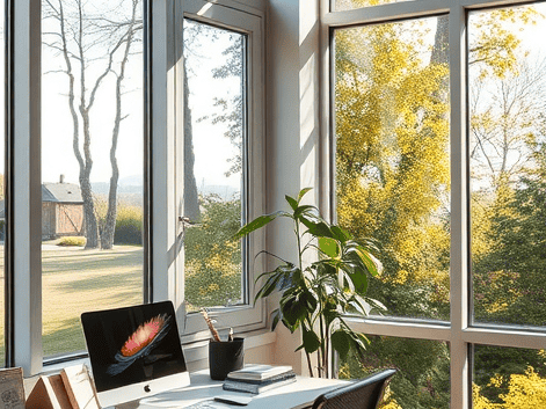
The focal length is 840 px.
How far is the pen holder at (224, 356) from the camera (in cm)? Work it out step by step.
Opposite edges: (223, 340), (223, 380)
Real span ~ 16.8 cm
Span in the image = 380 - 340 = 40 px
Depth = focal length * real span / span in the image = 840 * 16.8 / 40 = 352.8 cm
